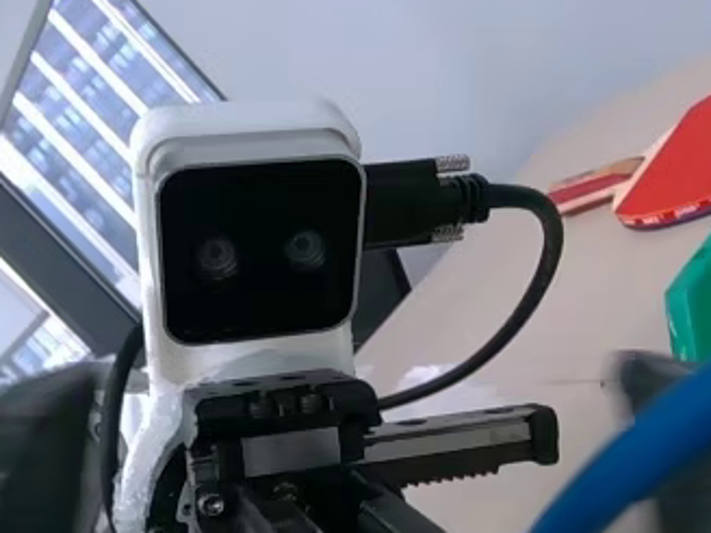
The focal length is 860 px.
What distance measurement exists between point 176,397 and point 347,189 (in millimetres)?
59

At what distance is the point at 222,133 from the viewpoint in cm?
16.9

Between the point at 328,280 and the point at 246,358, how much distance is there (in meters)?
0.03

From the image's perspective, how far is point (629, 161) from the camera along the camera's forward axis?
0.61 meters

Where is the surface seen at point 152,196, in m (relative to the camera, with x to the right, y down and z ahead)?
(-0.040, -0.014, 0.167)

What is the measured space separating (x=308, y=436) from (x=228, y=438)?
0.02 m

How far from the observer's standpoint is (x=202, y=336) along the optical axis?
0.596ft

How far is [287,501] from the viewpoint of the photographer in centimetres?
16.2

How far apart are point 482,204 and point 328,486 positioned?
0.08 metres

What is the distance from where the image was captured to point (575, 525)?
8.0 centimetres

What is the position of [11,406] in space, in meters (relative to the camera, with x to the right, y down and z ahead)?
(-0.035, 0.014, 0.084)

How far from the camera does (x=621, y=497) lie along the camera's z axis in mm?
71

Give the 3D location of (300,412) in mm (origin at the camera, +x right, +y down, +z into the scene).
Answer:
(-12, 31, 179)

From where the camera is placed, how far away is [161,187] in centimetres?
16.6

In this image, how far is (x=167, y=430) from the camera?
188 millimetres

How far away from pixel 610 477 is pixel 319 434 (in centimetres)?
11.3

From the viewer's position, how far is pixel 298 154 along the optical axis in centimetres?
17.1
